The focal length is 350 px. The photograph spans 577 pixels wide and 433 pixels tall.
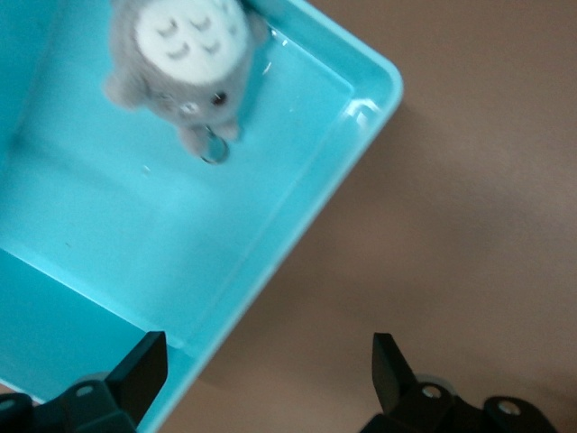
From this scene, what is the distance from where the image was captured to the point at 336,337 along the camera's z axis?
0.340 m

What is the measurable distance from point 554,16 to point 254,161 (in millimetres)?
234

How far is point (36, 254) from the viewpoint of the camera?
330 millimetres

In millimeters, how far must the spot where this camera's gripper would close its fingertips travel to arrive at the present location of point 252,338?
193

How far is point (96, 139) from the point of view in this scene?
288mm

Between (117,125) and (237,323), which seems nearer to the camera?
(117,125)

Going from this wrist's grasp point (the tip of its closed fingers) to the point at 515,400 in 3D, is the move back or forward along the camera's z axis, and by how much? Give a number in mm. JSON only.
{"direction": "back", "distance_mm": 68}

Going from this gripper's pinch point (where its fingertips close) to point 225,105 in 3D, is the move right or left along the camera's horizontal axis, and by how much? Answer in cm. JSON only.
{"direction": "left", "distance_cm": 3.3}

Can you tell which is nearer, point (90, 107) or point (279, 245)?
point (279, 245)

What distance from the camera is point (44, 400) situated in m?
0.257

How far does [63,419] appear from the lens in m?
0.095

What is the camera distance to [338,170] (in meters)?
0.195

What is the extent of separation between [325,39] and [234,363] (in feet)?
1.013

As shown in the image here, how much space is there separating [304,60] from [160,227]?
0.607ft

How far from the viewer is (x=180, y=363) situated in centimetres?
32.5

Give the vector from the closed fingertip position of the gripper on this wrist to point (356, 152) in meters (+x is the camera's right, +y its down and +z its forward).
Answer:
(0.044, -0.098, 0.018)

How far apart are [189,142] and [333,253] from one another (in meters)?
0.151

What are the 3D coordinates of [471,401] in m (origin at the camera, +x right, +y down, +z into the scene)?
(0.185, 0.187, 0.356)

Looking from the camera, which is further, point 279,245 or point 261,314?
point 261,314

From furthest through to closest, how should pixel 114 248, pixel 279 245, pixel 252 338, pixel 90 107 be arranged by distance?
pixel 252 338
pixel 114 248
pixel 90 107
pixel 279 245

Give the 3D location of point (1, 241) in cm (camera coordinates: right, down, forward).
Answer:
(-27.4, 2.0, 32.7)

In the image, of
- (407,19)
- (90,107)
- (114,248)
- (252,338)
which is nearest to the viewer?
(407,19)

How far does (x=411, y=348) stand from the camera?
338mm

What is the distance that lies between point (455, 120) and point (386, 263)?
0.425 ft

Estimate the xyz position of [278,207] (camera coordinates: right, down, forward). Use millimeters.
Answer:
(-11, -11, 296)

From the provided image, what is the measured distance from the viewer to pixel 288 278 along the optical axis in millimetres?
321

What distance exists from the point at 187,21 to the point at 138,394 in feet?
0.588
